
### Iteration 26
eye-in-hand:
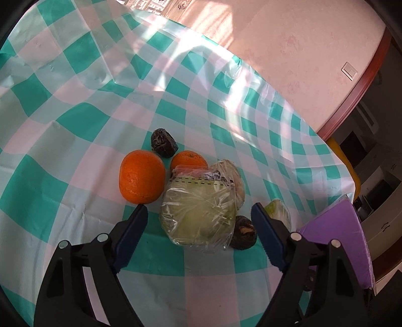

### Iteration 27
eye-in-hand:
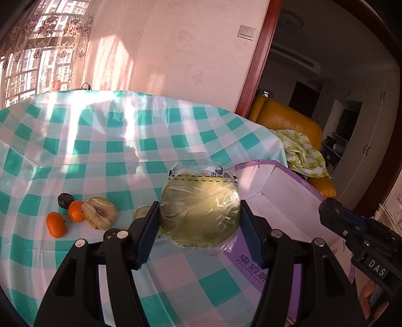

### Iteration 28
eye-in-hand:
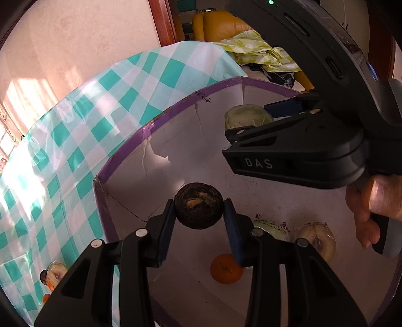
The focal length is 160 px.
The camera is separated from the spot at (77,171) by 31 centimeters.
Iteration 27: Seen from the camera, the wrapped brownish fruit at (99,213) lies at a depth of 21 centimeters.
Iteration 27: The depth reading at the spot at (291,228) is 34 centimeters.
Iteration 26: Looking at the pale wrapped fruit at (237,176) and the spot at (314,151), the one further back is the spot at (314,151).
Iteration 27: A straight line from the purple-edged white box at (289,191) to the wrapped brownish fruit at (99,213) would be 45 centimeters long.
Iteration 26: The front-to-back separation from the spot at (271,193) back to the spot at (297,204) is 4 centimeters.
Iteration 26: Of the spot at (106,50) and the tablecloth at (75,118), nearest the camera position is the tablecloth at (75,118).
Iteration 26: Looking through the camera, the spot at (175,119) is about 26 centimeters away.
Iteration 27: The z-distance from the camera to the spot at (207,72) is 77 centimeters.
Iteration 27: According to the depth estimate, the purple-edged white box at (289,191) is 38 centimeters from the camera.
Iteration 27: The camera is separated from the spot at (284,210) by 39 centimeters.
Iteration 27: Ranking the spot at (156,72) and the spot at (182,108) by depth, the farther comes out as the spot at (156,72).
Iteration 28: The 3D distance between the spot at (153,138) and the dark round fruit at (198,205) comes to 10 centimeters.
